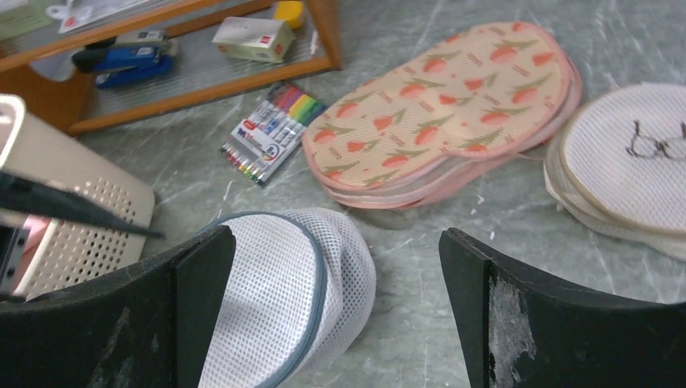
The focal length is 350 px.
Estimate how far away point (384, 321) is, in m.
0.360
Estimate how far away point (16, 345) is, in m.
0.053
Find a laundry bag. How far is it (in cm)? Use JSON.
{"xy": [439, 120], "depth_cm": 39.5}
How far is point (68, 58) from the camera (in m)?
0.596
